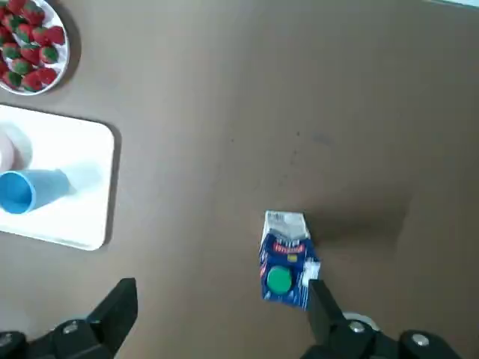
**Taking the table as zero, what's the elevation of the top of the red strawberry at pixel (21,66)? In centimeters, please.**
3.6 cm

